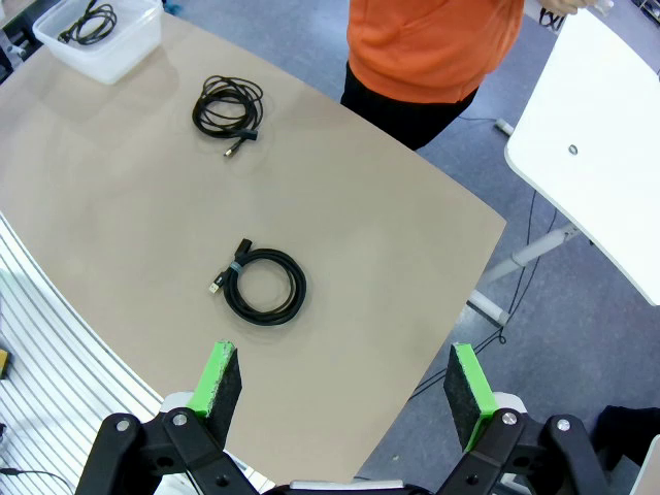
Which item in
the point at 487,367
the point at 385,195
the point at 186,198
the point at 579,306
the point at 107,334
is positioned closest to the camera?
the point at 107,334

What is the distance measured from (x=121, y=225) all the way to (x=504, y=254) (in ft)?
5.241

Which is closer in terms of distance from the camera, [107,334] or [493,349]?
[107,334]

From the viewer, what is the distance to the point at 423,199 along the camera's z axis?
0.645 meters

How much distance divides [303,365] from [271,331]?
0.228ft

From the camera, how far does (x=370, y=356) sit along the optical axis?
55.3 centimetres

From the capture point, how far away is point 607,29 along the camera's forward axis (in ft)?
3.460

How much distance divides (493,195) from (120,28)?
171.3 centimetres

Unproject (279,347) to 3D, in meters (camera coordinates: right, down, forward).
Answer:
(-0.077, 0.137, 0.541)

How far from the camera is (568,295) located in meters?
1.622

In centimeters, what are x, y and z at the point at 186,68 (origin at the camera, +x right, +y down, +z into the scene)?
(-30.7, -39.2, 67.9)

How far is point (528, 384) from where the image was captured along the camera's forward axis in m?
1.461

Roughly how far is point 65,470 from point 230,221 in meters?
0.637

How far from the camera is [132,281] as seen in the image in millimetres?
540

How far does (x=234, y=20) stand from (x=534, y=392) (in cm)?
262.2

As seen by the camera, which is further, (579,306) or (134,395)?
(579,306)

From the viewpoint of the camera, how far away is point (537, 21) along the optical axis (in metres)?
2.416

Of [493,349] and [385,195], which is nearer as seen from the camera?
[385,195]

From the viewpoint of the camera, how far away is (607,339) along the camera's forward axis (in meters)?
1.578

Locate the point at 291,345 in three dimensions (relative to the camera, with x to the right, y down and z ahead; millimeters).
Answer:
(-61, 136, 543)

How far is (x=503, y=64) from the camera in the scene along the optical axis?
210.4cm

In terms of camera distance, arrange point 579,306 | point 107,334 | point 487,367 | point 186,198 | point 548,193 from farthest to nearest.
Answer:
point 579,306
point 487,367
point 548,193
point 186,198
point 107,334

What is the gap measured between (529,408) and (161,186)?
5.464 ft
